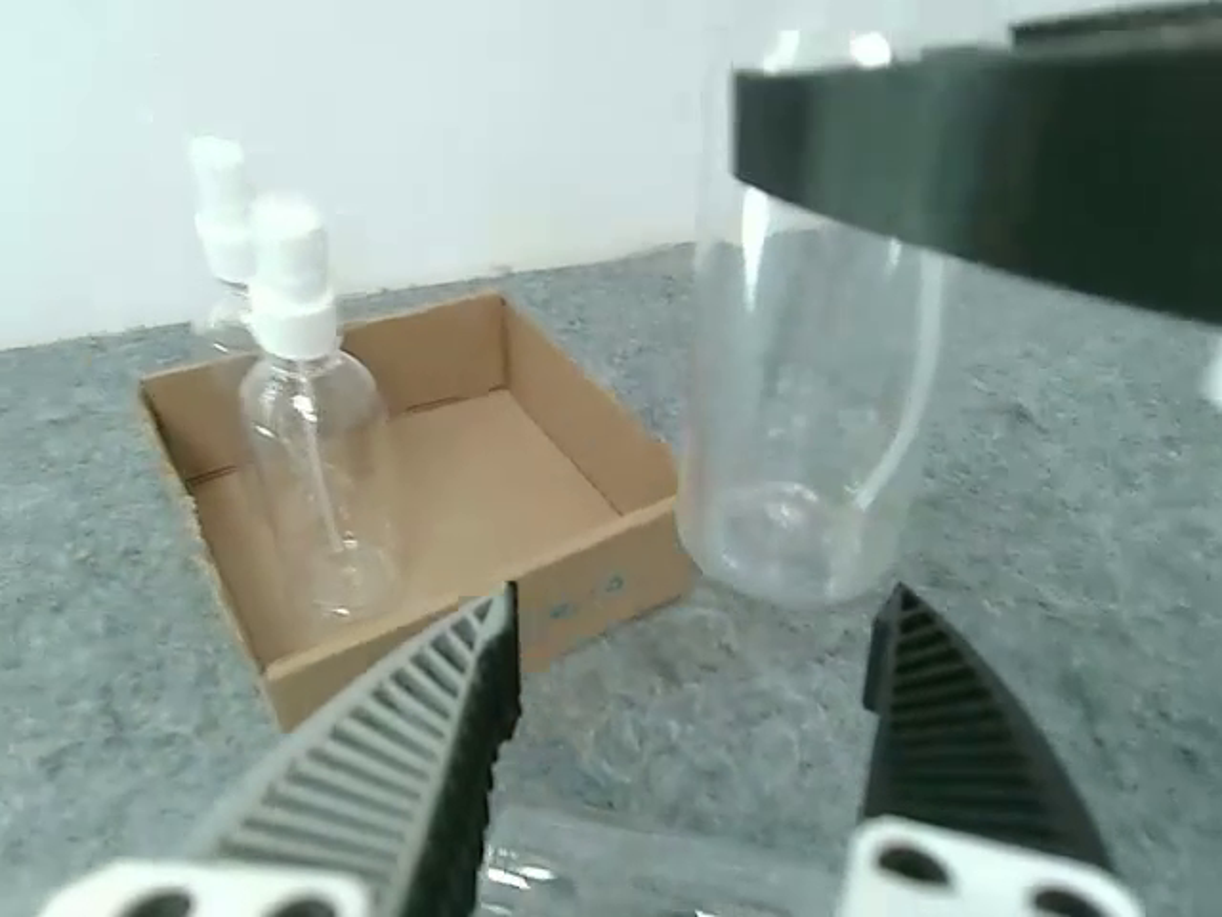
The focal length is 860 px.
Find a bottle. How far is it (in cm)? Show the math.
Position in the image: (312, 402)
Endpoints: (246, 421), (378, 392)
Span in the image = √((378 − 246)² + (421 − 392)²) = 135 px
Real span ≈ 4.1 cm
Depth = focal length × real span ÷ span in the image = 860 × 4.1 ÷ 135 = 26.1 cm
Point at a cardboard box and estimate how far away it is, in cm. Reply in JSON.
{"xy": [537, 486], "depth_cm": 37.5}
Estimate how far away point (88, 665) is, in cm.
29.2
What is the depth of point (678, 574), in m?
0.32
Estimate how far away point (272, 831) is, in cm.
7.9
